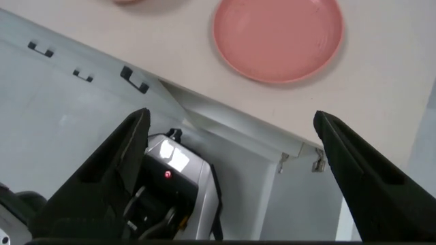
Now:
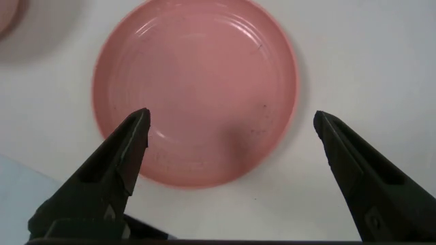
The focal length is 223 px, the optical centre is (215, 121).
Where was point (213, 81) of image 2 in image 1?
[280, 32]
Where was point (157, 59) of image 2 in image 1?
[244, 16]
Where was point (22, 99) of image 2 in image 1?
[149, 36]
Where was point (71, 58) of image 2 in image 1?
[182, 12]
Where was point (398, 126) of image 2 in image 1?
[407, 68]
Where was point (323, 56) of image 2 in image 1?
[357, 22]
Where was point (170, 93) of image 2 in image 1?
[251, 38]
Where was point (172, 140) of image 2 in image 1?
[253, 66]
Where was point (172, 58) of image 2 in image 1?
[253, 16]
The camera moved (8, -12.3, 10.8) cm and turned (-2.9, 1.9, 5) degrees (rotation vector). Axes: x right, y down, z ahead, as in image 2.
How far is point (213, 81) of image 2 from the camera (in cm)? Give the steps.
Match in image 1: (280, 32)
Lens distortion: small
Without the rotation = (280, 32) rotated by (2.9, -1.9, -5) degrees = (265, 14)
Shift in y = 14 - 81 = -67 px
Pixels from centre = 14 - 121 = -107 px
Depth = (focal length * move down - pixels from centre * move ahead) / shift = (223 * (-12.3) - (-107) * 10.8) / (-67) = (-2742.9 - (-1155.6)) / (-67) = -1587.3 / (-67) = 23.7 cm
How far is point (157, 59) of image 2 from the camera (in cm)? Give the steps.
Match in image 1: (244, 16)
Lens distortion: small
Without the rotation = (244, 16) rotated by (2.9, -1.9, -5) degrees = (227, 0)
Shift in x = 227 - 157 = 70 px
Pixels from centre = 227 - 215 = 12 px
Depth = (focal length * move right - pixels from centre * move ahead) / shift = (223 * 8 - 12 * 10.8) / 70 = (1784 - 129.6) / 70 = 1654.4 / 70 = 23.6 cm
